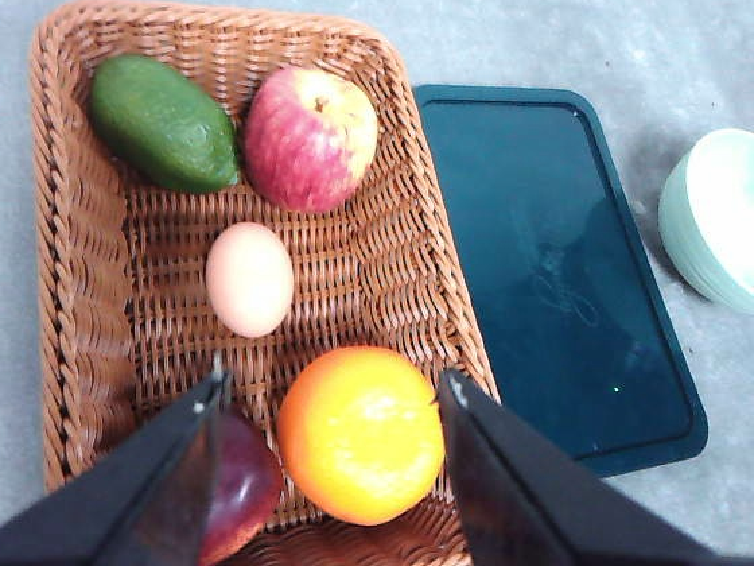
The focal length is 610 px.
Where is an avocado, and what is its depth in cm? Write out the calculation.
Location: (154, 115)
Edge pixels: (137, 167), (196, 83)
Span in the image = √((196 - 137)² + (167 - 83)²) = 103 px
Actual span ≈ 5.2 cm
Distance = focal length · actual span / span in the image = 610 · 5.2 / 103 = 30.8 cm
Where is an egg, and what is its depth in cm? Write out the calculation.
Location: (249, 270)
Edge pixels: (249, 223), (249, 337)
Span in the image = 337 - 223 = 114 px
Actual span ≈ 5.8 cm
Distance = focal length · actual span / span in the image = 610 · 5.8 / 114 = 31.0 cm
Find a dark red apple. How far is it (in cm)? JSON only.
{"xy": [247, 492], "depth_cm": 24.2}
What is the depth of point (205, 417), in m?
0.10
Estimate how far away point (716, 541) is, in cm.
37.7
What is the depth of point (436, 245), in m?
0.32
